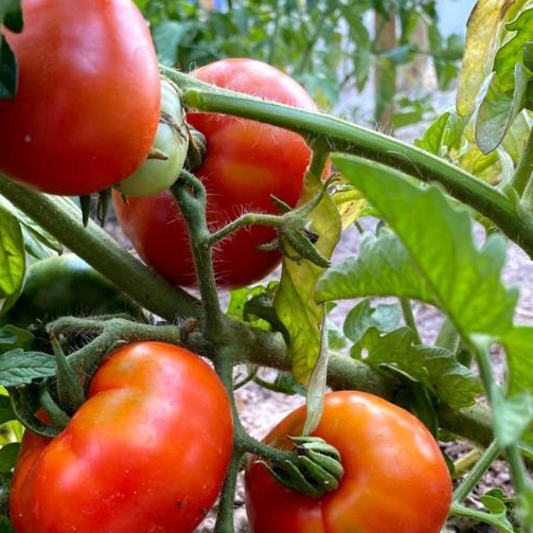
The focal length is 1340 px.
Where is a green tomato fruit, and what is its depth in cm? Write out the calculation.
Pixel: (162, 146)
Opposite edges: (145, 196), (179, 92)
Size in pixels = sqrt((179 - 145)^2 + (196 - 92)^2) = 109 px
Real size: about 3.6 cm
Distance from the camera = focal length * real size / size in pixels = 1340 * 3.6 / 109 = 44.3 cm
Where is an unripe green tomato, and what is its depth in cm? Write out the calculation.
Pixel: (65, 294)
Opposite edges: (4, 303), (128, 297)
Size in pixels = sqrt((128 - 4)^2 + (303 - 297)^2) = 124 px
Real size: about 5.1 cm
Distance from the camera = focal length * real size / size in pixels = 1340 * 5.1 / 124 = 55.1 cm
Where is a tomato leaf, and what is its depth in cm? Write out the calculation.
Pixel: (423, 254)
Opposite edges: (336, 163), (512, 322)
Size in pixels = sqrt((512 - 336)^2 + (322 - 163)^2) = 237 px
Real size: about 5.8 cm
Distance from the camera = focal length * real size / size in pixels = 1340 * 5.8 / 237 = 32.8 cm
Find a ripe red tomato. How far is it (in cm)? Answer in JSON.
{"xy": [126, 467], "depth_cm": 42.3}
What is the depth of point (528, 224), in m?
0.469
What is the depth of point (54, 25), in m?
0.383
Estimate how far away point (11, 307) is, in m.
0.565
